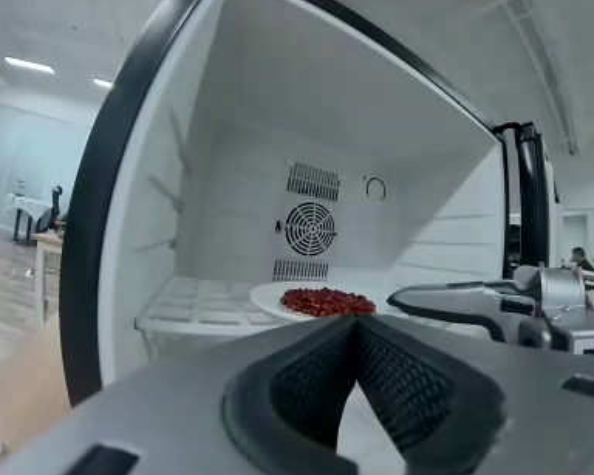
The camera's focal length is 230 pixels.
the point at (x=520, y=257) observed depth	21.2 cm
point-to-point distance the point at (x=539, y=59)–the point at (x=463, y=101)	334.8 cm
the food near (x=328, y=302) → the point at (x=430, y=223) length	24.3 cm
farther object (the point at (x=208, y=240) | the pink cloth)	Not in this picture
